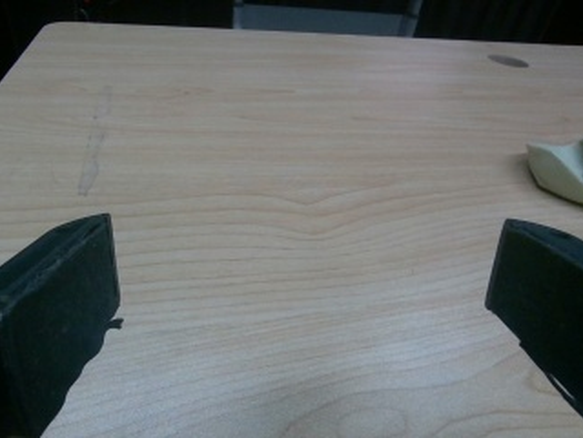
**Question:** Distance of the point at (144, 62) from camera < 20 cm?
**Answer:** No

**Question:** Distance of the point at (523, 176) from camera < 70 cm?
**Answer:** Yes

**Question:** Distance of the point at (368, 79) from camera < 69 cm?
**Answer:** Yes

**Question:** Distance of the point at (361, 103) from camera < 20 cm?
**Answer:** No

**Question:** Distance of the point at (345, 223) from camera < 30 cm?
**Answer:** Yes

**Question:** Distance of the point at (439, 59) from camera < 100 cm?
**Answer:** Yes

